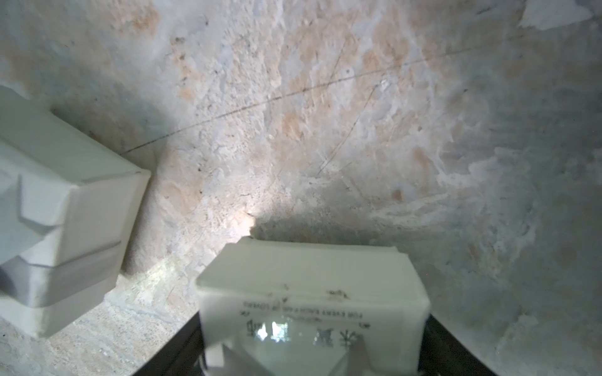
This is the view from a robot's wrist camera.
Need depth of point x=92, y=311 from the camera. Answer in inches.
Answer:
I'd estimate 5.2 inches.
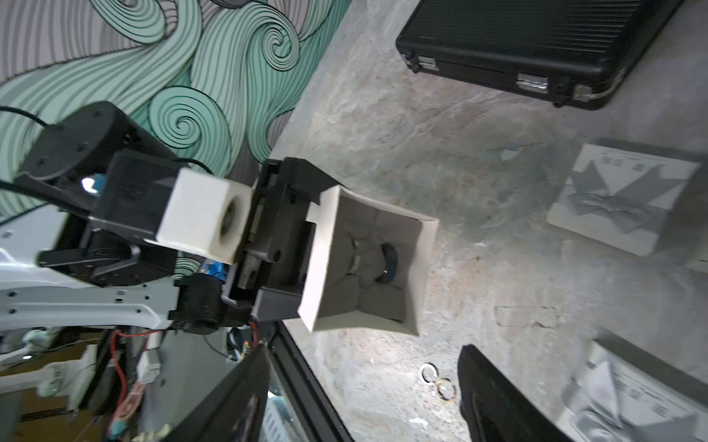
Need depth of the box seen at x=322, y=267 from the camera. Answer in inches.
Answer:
I'd estimate 5.6 inches.
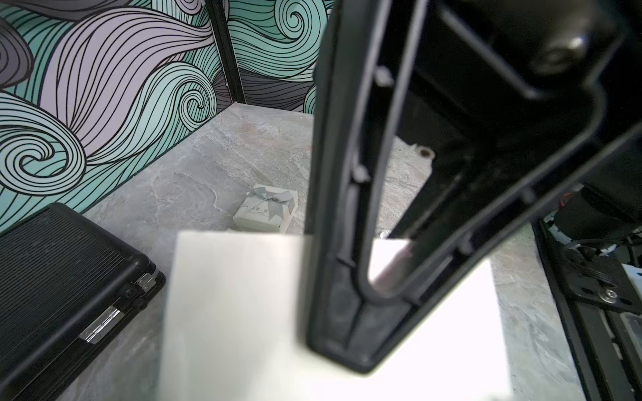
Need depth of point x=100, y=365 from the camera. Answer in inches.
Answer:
I'd estimate 9.5 inches.
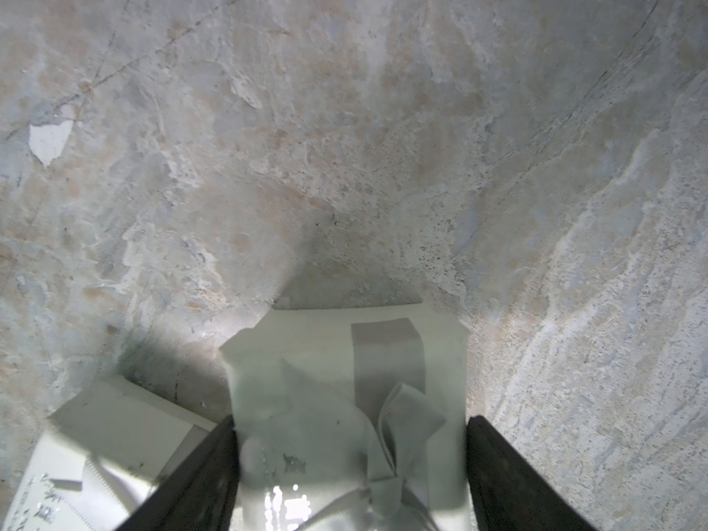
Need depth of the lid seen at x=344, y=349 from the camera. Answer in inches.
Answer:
I'd estimate 3.4 inches.
